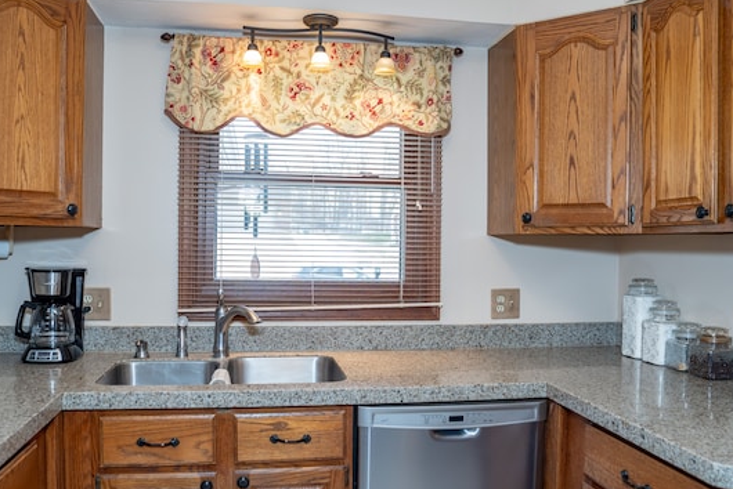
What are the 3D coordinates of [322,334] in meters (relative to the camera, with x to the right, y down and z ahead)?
(-0.16, 0.33, 2.15)

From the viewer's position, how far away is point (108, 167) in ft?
6.82

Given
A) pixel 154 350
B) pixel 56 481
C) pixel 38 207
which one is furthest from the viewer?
pixel 154 350

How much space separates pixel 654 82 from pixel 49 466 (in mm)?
1976

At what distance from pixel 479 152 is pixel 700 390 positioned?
3.65ft

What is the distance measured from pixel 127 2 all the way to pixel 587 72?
149cm

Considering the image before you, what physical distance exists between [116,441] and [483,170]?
5.17ft

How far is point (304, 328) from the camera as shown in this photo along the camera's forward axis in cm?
215

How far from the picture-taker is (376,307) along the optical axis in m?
2.22

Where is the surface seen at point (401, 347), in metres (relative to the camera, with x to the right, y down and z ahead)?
(0.13, 0.38, 2.20)

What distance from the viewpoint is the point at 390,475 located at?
1.63 meters

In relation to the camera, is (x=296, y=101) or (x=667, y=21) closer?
(x=667, y=21)

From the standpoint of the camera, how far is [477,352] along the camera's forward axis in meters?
2.17

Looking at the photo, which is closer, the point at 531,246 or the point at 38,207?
the point at 38,207

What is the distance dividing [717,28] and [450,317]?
4.06 feet

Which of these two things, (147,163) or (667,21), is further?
(147,163)

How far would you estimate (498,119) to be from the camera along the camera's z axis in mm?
2190

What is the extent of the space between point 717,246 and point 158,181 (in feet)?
6.21

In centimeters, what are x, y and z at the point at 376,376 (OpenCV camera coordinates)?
(3, 40, 177)

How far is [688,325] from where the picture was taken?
1.94 meters

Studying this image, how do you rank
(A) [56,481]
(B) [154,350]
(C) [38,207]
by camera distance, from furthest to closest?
(B) [154,350], (C) [38,207], (A) [56,481]

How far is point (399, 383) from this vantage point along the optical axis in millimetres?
1672

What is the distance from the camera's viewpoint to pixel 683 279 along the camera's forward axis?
206 cm
